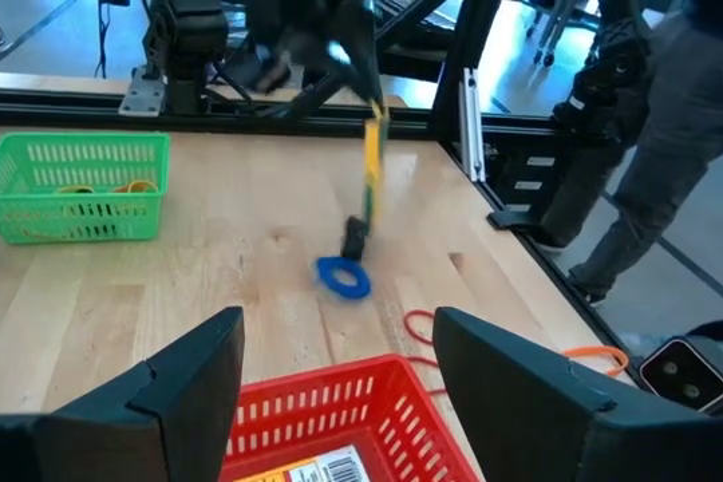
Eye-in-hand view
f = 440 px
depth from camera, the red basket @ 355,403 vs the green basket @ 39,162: closer
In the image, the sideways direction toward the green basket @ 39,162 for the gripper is left.
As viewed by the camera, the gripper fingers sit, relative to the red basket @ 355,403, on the left.
